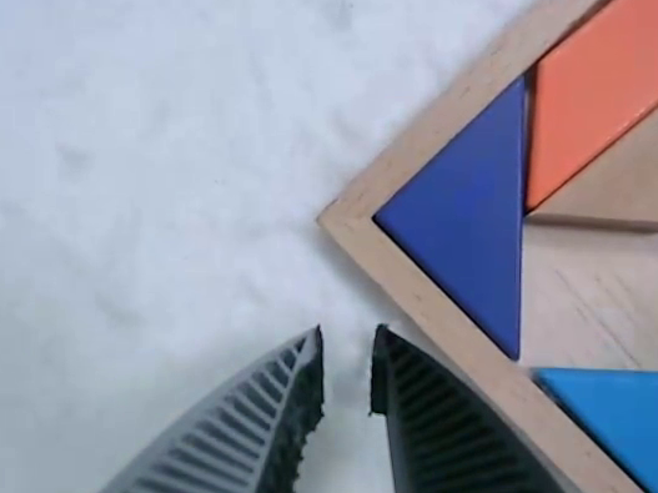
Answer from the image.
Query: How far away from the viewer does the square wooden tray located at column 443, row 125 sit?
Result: About 0.132 m from the camera.
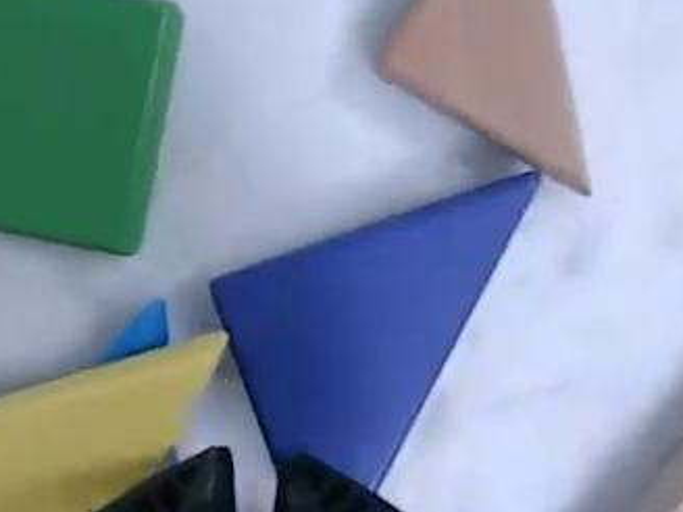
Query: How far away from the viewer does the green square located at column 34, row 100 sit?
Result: About 0.125 m from the camera.
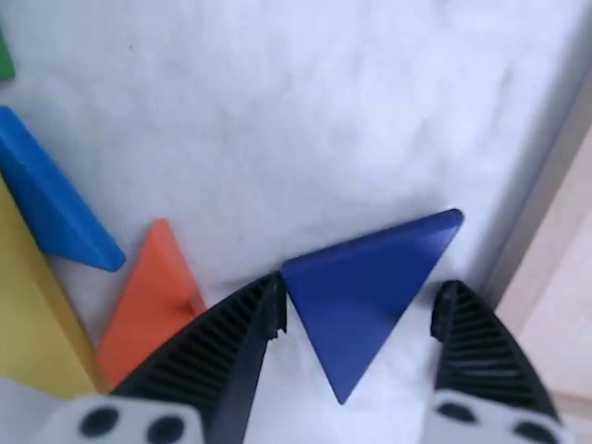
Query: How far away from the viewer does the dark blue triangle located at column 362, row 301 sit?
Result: About 0.111 m from the camera.
